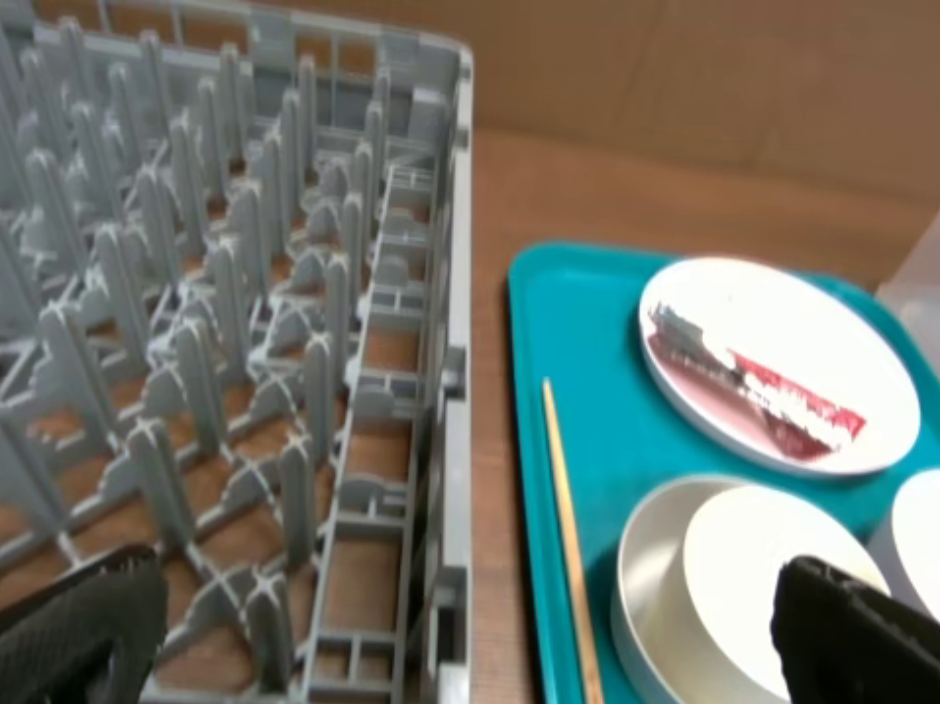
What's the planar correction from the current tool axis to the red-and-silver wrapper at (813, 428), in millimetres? right 190, then down 120
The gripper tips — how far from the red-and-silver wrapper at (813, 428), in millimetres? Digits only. 321
